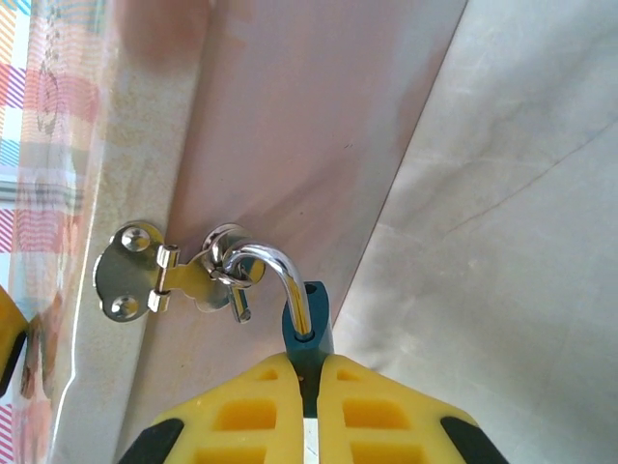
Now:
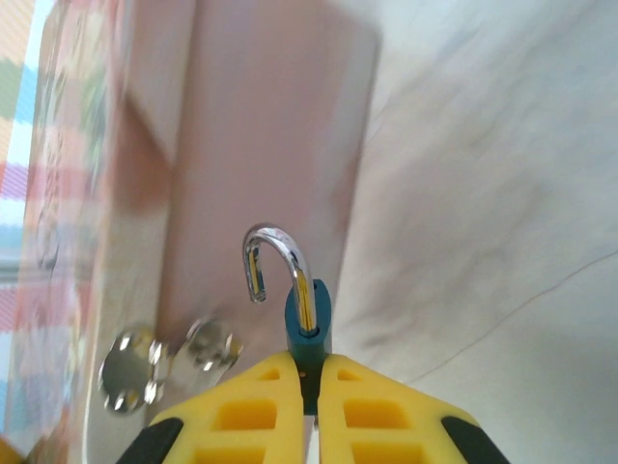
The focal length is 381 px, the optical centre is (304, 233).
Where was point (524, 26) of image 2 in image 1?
out of view
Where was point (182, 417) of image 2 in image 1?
on the gripper
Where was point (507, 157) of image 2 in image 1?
out of view
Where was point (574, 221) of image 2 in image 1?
out of view
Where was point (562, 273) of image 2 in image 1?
out of view
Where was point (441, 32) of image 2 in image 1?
out of view
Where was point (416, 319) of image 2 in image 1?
[498, 135]
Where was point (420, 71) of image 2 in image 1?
out of view
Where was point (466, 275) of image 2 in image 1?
[581, 60]
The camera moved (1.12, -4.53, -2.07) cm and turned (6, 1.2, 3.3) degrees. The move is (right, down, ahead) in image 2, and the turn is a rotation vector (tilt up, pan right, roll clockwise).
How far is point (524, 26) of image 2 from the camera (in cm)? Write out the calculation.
Same point in image 1: out of view, so can't triangulate
Depth by eye ≈ 10.3 cm
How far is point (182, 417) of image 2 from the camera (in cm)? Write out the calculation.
Same point in image 1: it moves with the camera, so can't triangulate
Depth by eye ≈ 6.5 cm
